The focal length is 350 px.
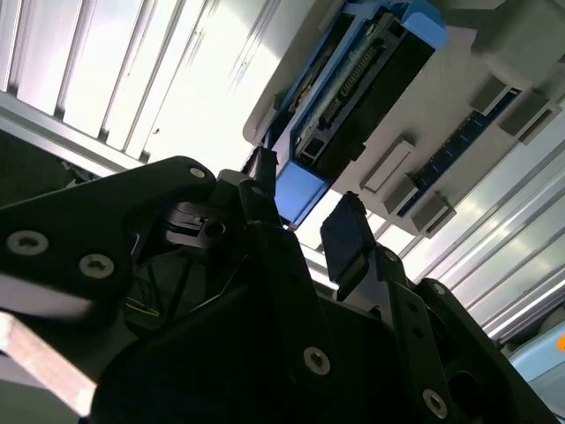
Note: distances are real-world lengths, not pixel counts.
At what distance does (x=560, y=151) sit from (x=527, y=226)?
82mm

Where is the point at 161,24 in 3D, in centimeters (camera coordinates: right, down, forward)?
(-9.3, -14.4, 26.9)

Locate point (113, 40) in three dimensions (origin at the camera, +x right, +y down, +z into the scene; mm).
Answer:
(-133, -135, 275)

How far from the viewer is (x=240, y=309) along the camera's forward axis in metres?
0.076

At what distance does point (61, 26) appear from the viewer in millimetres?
271

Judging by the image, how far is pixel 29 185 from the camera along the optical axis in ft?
4.105

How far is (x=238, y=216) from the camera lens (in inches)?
4.11

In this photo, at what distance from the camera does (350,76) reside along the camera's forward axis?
14.2 cm

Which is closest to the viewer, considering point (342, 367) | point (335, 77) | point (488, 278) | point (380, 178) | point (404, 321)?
point (342, 367)

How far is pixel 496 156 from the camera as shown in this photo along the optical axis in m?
0.312

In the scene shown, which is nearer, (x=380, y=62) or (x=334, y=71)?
(x=380, y=62)

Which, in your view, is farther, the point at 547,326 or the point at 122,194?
the point at 547,326

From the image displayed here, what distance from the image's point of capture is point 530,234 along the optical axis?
1.185 ft

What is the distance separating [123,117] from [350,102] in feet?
0.780

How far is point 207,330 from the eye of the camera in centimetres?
6.8

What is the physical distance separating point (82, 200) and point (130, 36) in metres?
0.251

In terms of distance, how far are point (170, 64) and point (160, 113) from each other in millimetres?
43

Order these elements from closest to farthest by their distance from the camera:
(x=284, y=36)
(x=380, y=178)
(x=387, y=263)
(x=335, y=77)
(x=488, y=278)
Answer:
(x=387, y=263), (x=335, y=77), (x=284, y=36), (x=380, y=178), (x=488, y=278)

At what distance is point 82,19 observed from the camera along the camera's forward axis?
10.57 inches

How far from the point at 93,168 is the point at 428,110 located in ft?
1.009

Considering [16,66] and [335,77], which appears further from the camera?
[16,66]

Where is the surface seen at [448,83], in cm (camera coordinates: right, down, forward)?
(13.4, -10.2, 27.8)

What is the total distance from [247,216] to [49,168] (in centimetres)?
138.6
